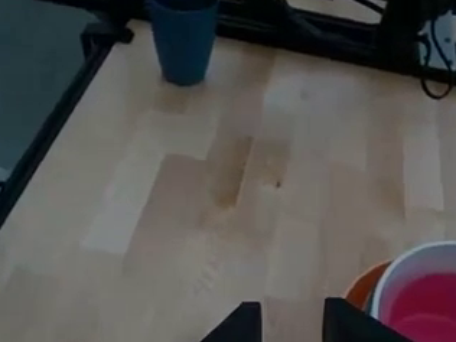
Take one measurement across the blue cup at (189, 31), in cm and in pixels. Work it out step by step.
True size ≈ 6.8 cm
Endpoints: (153, 31), (214, 31)
Size in pixels = 214 - 153 = 61 px
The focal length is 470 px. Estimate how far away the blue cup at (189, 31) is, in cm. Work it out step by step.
Depth = focal length · true size / size in pixels = 470 · 6.8 / 61 = 52.4 cm
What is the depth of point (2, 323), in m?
0.380
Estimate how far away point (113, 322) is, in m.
0.390
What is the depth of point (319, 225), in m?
0.473
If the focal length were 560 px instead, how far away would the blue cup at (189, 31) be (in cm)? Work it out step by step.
Depth = focal length · true size / size in pixels = 560 · 6.8 / 61 = 62.4 cm
